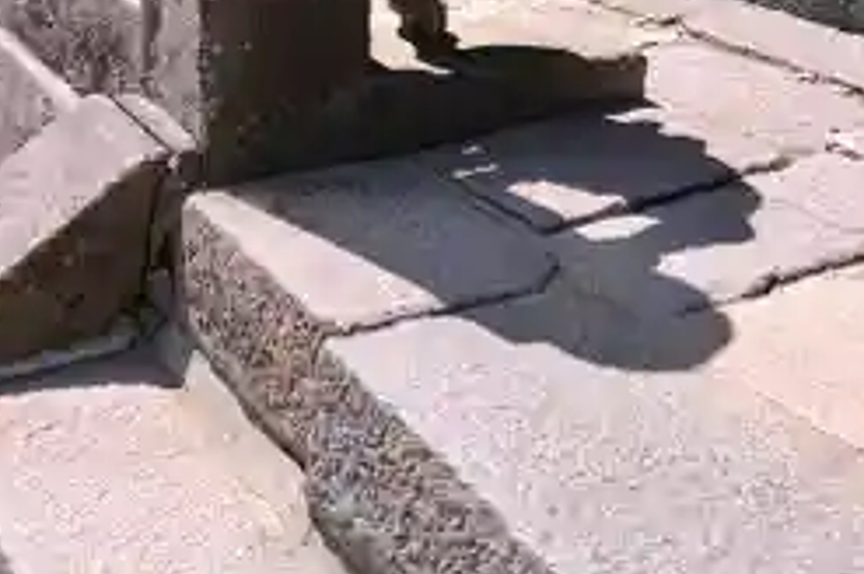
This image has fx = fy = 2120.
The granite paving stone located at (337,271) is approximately 0.4 metres in width.
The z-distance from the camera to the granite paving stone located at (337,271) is 2.3 metres.
